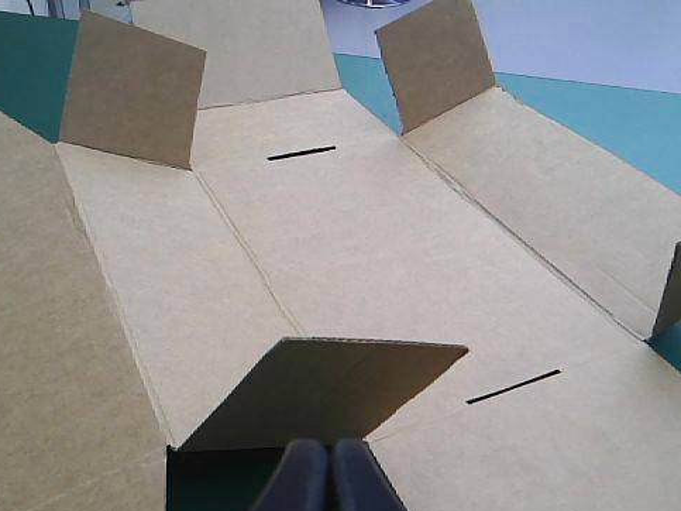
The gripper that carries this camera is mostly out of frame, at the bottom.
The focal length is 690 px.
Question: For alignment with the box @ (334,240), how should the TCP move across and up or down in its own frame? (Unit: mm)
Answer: 9 mm to the right, then 49 mm down.

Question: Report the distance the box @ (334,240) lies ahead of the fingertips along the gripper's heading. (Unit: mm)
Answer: 343 mm.

